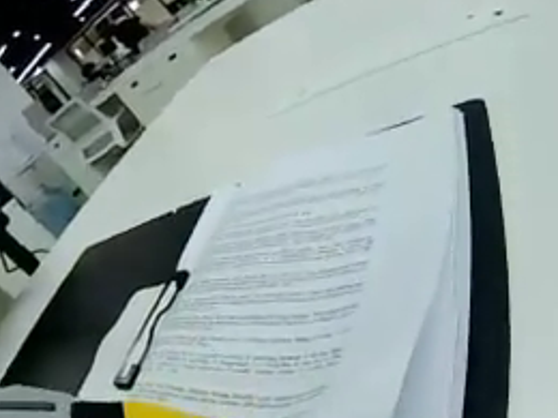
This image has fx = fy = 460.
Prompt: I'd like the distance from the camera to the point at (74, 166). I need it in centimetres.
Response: ~344.2 cm

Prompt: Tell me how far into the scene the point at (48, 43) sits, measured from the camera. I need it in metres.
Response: ~4.957 m

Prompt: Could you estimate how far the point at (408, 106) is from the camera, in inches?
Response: ~13.2 in

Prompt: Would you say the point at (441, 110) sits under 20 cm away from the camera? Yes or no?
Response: No

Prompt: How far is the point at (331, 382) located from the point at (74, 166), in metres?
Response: ~3.705 m

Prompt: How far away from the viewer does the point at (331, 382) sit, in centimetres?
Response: ~17.3 cm

